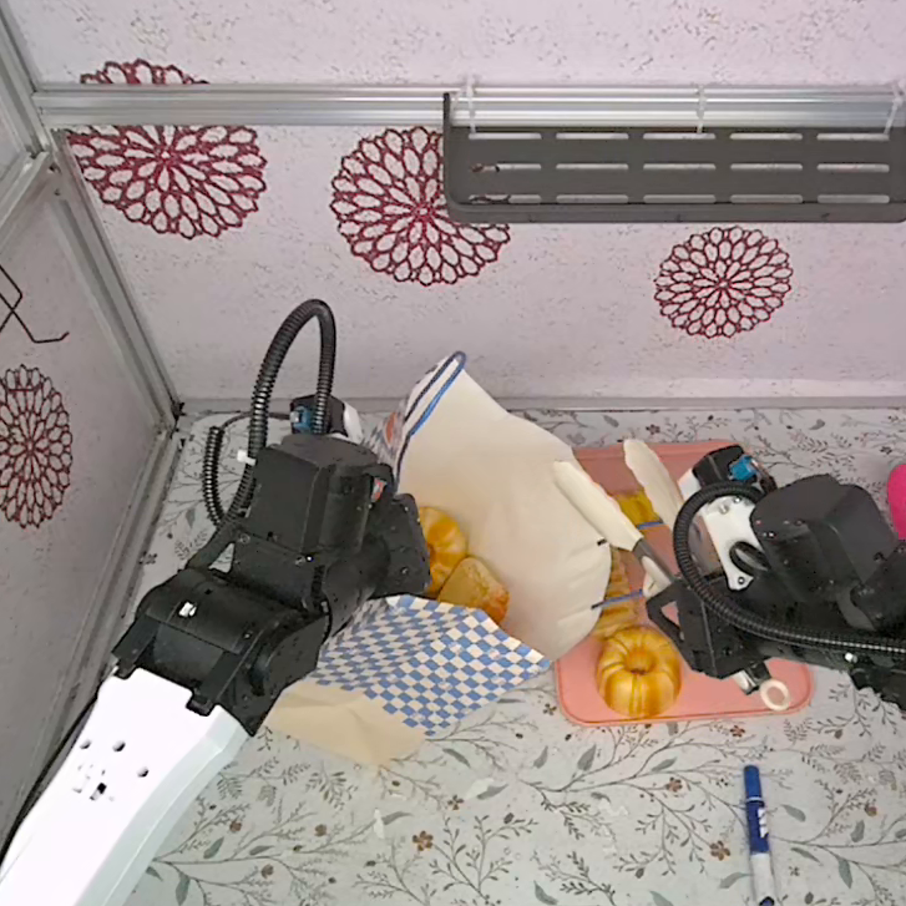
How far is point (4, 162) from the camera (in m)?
0.938
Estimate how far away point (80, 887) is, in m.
0.414
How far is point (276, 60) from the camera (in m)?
0.930
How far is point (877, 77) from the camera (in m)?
0.951
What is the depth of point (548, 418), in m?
1.232
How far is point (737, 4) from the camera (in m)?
0.887
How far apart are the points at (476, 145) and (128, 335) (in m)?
0.518
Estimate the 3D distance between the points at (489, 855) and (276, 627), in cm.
47.3
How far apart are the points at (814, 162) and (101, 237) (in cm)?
79.9
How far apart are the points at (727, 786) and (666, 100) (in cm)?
68.9
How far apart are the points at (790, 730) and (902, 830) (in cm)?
13.7
